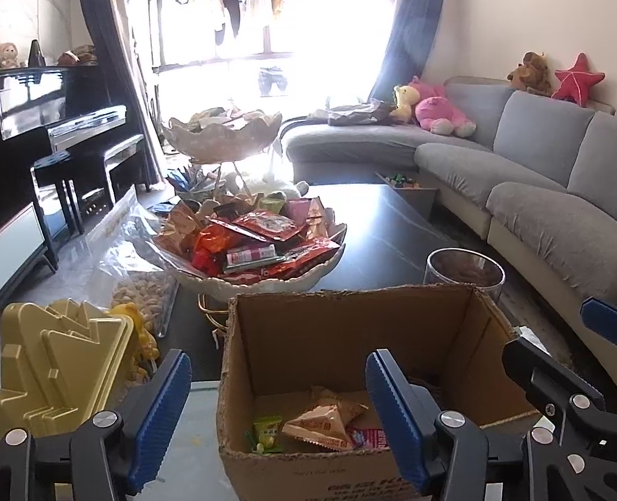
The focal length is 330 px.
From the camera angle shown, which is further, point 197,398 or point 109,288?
point 109,288

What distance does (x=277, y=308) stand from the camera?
0.918ft

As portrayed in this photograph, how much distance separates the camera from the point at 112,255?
1.310 ft

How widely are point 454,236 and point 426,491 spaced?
1712mm

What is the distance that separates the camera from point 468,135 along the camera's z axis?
1.98 meters

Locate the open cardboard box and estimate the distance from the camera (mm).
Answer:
[368,335], 305 mm

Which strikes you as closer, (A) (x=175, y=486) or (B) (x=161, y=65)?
(A) (x=175, y=486)

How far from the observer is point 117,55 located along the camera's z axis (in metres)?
1.86

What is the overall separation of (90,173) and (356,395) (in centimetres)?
192.8

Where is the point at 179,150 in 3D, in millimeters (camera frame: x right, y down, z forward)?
(-190, -154, 454)

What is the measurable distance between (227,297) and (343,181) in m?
1.57

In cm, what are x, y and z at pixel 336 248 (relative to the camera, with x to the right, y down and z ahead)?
(3.7, -0.2, 44.3)

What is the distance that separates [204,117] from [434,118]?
80.10 inches

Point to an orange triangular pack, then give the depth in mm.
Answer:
[325, 426], 273 mm

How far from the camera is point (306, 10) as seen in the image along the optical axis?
2.71 m

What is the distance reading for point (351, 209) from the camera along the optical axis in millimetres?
850

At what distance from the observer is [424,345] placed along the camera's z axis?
32.2cm

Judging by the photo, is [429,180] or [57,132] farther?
[429,180]

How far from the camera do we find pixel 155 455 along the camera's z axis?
0.07 m
